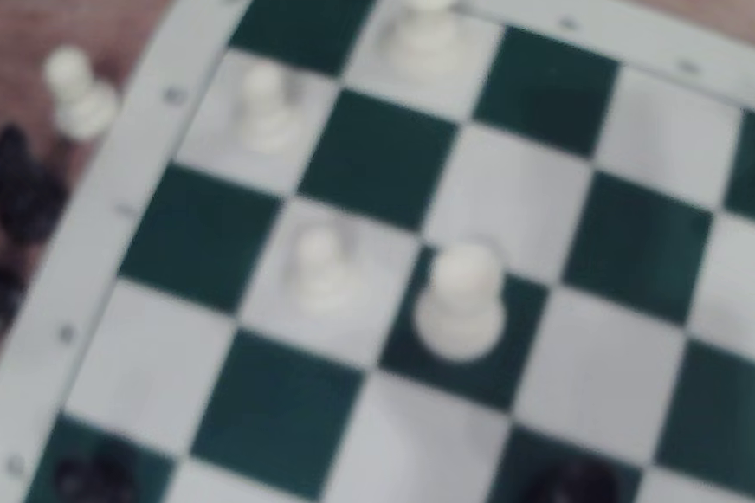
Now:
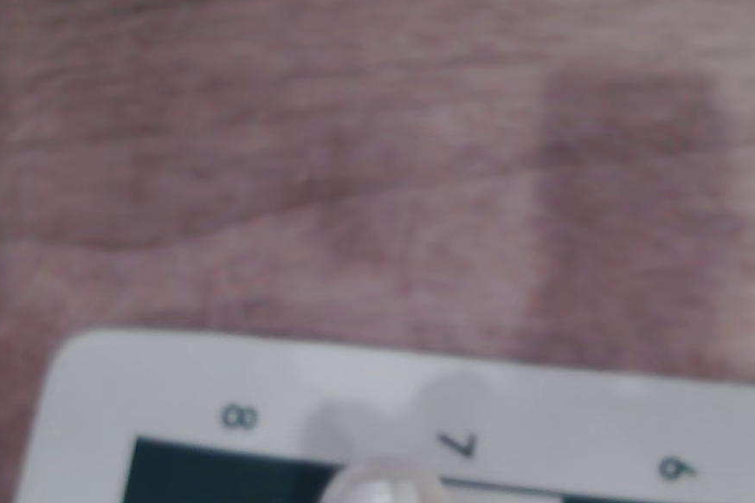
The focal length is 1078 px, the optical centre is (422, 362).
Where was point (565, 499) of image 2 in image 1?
[505, 27]
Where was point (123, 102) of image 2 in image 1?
out of view
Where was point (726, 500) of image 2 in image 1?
[594, 46]
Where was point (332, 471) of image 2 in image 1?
out of view
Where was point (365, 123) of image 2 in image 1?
out of view
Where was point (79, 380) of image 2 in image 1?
out of view
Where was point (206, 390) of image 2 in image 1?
out of view
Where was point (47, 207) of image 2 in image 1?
out of view
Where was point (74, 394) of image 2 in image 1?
out of view
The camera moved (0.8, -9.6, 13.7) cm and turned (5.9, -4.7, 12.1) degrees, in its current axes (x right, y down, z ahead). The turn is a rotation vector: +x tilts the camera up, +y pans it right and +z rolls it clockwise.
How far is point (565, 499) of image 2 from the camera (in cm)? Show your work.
Match in image 1: (505, 27)
Lens distortion: too large to triangulate
Depth by eye: about 17.1 cm
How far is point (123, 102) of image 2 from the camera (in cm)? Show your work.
Match in image 1: out of view, so can't triangulate
Depth by eye: about 21.1 cm
